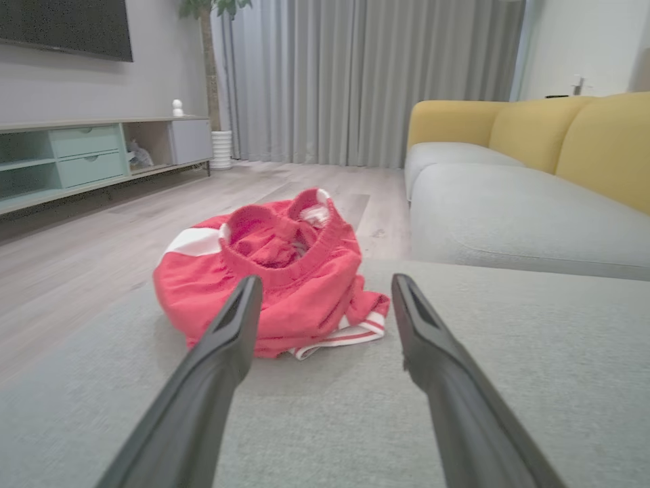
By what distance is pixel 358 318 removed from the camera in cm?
28.5

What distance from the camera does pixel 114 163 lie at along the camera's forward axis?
1.970 m

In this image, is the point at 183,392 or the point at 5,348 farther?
the point at 5,348

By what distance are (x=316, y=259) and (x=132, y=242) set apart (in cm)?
149.7

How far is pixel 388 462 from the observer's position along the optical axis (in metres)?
0.188

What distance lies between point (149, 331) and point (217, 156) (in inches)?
124.58

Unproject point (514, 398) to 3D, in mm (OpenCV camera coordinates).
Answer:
(134, 109, 227)

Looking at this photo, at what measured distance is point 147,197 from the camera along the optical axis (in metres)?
2.241

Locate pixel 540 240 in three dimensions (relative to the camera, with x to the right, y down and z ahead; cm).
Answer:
(41.1, -0.6, 62.5)

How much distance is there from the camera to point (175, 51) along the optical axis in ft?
9.461

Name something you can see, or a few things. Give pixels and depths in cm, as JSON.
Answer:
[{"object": "TV cabinet", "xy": [47, 159], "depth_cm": 161.4}, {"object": "garment", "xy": [277, 278], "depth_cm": 26.8}]

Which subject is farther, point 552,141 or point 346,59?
point 346,59

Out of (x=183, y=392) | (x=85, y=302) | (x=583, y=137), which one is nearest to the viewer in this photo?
(x=183, y=392)

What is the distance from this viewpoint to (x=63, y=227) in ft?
5.465

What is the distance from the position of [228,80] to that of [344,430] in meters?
4.137

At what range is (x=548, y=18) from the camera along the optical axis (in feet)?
8.165

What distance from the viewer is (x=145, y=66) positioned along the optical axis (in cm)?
258.4

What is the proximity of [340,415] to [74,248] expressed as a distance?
64.75 inches
